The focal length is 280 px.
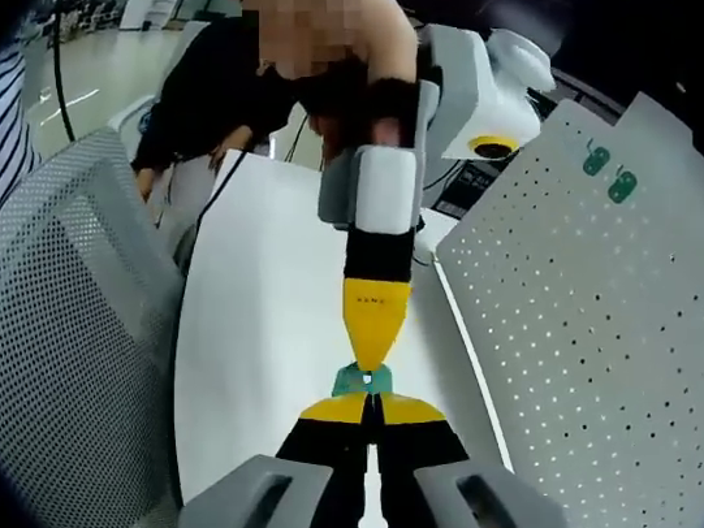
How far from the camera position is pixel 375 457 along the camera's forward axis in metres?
0.215

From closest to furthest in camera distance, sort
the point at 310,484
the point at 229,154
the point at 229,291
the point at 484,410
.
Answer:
the point at 310,484, the point at 229,291, the point at 484,410, the point at 229,154

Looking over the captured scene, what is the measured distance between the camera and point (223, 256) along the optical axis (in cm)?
29.1

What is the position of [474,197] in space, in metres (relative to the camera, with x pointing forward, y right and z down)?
(2.249, 1.093, -0.606)

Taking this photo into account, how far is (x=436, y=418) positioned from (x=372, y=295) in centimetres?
5.3

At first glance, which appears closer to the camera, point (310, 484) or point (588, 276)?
point (310, 484)

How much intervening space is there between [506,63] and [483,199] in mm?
334

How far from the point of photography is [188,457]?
14.7cm

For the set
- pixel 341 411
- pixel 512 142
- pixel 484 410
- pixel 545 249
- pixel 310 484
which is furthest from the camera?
pixel 484 410

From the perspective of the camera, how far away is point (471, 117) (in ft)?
0.335

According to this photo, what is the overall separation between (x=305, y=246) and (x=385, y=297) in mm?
267

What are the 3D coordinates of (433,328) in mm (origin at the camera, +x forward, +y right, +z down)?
(373, 116, 92)

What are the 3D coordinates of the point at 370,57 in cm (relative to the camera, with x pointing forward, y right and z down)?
(9.4, 0.6, -8.9)

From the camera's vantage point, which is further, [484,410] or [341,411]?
[484,410]

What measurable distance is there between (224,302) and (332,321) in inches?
4.75

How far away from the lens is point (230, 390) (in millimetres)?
204

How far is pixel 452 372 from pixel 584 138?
370 mm

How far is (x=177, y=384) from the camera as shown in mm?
182

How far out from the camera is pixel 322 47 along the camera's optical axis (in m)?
0.106

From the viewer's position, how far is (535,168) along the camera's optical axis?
12.27 inches

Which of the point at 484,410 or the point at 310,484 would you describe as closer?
the point at 310,484

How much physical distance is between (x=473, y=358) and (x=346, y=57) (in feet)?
1.303

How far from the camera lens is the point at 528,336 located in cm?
28.8
